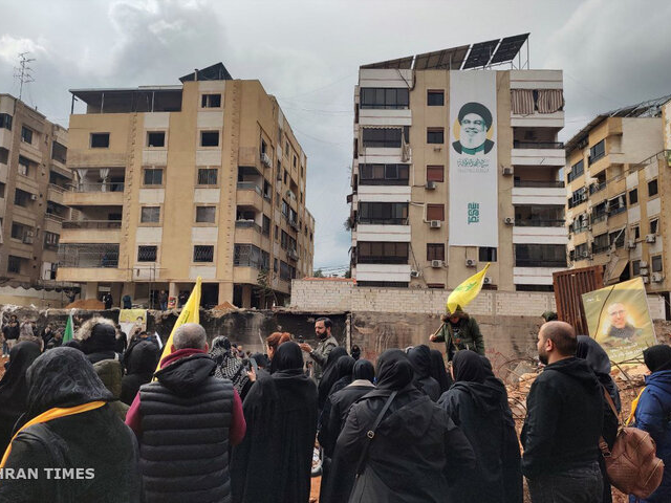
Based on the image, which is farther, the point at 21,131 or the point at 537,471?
the point at 21,131

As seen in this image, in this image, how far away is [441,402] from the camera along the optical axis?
3.93 metres

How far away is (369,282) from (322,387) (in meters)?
24.0

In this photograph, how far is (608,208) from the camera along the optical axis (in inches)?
1403

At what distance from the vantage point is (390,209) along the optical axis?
29925mm

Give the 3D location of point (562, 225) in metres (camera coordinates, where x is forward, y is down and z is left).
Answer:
(29.58, -1.57, -13.89)

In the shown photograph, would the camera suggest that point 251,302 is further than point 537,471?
Yes

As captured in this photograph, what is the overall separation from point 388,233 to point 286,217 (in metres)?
12.5

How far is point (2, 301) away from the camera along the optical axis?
29567 mm

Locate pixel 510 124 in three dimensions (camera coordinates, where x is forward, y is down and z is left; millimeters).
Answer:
(30219, -7952, -10898)

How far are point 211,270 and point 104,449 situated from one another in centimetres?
2869

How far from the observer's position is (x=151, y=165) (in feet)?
103

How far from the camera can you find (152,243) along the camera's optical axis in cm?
3060

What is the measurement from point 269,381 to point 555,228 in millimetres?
29208

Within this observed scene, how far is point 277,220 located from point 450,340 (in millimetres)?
29937

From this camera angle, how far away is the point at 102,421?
84.9 inches

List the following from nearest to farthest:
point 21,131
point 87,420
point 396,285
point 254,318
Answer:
point 87,420
point 254,318
point 396,285
point 21,131

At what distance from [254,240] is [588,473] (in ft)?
93.3

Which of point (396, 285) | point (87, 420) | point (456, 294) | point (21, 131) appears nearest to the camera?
point (87, 420)

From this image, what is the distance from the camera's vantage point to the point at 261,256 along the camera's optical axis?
32.5 meters

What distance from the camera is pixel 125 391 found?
4.12m

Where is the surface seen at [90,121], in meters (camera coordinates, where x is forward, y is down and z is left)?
(32.03, -8.57, 16.08)

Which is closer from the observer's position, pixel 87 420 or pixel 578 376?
pixel 87 420
